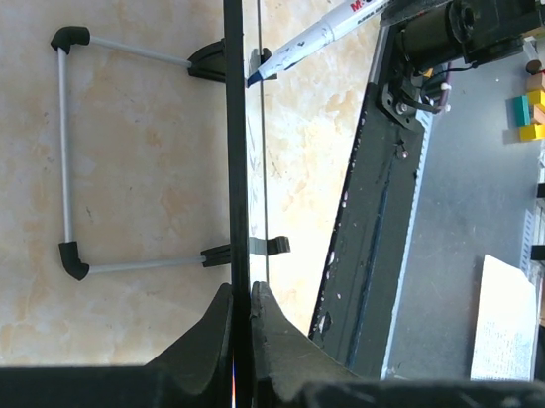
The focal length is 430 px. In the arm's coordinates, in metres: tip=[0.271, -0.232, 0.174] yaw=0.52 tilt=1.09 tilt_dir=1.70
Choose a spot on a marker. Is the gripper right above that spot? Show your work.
Marker: at (344, 19)
Going straight down, the gripper lands at: (97, 284)
Offset right in the picture ≈ 0.023 m
Offset up in the picture ≈ 0.097 m
Picture right, in the arm's axes = (cos(yaw), sin(yaw)) = (cos(0.52), sin(0.52)) = (0.868, 0.497)
Picture up, in the arm's axes = (-sin(yaw), cos(yaw)) = (-0.497, 0.868)
Move = offset right × picture right + offset up × picture up = 0.023 × (0.868, 0.497) + 0.097 × (-0.497, 0.868) = (-0.028, 0.096) m
Goal = tip + move = (0.271, -0.232) + (-0.028, 0.096) = (0.243, -0.136) m
Length of the move = √((-0.028)² + 0.096²) = 0.100 m
Lined up (within 0.02 m)? 0.100 ≥ 0.02, so no
